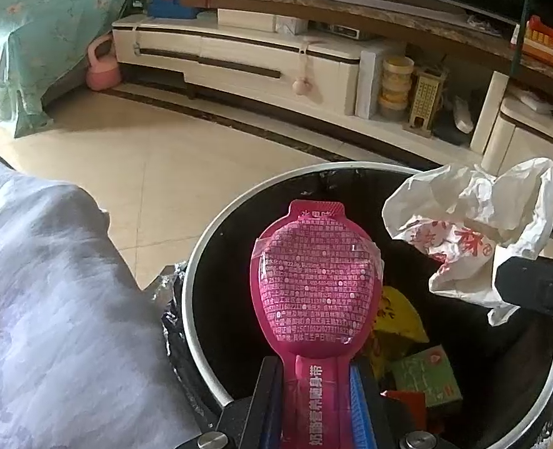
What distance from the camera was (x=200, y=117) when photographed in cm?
131.5

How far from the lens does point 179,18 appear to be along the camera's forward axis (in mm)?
1257

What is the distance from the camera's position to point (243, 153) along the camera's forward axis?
115.2 cm

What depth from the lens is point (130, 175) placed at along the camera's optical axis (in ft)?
3.60

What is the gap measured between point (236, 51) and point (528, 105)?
860 millimetres

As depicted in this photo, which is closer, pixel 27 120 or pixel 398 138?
pixel 398 138

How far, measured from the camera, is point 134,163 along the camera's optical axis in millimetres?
1139

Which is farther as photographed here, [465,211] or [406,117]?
[406,117]

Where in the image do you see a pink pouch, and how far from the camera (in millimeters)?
(318, 281), 112 millimeters

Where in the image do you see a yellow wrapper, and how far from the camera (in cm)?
(398, 318), 24.4 cm

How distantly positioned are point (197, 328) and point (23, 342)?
111mm

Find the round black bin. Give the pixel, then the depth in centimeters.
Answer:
(211,243), 20.8 centimeters

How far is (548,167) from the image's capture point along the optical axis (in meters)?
0.12

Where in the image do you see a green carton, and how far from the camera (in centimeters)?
(427, 374), 23.1 centimeters

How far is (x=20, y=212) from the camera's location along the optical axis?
258mm

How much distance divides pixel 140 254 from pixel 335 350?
847mm

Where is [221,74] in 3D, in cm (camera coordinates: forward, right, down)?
(122.5, -19.0, -50.2)

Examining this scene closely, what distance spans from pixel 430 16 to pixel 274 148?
598mm

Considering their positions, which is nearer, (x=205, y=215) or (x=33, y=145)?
(x=205, y=215)

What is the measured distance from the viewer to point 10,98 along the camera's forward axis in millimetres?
1231

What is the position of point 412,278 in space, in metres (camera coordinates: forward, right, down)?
(0.248, 0.090, 0.036)
